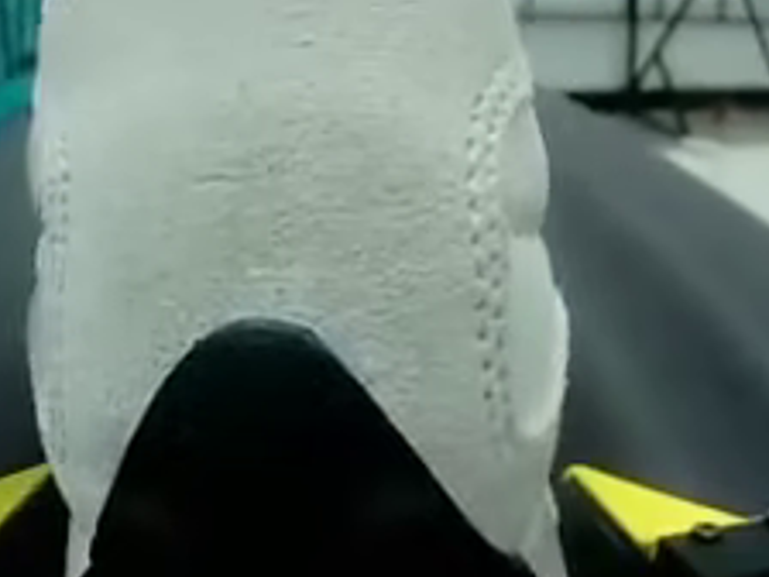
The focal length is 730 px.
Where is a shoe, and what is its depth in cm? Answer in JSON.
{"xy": [283, 84], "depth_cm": 7.6}
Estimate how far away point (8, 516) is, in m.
0.08
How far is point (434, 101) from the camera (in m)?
0.08
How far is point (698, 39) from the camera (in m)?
3.16
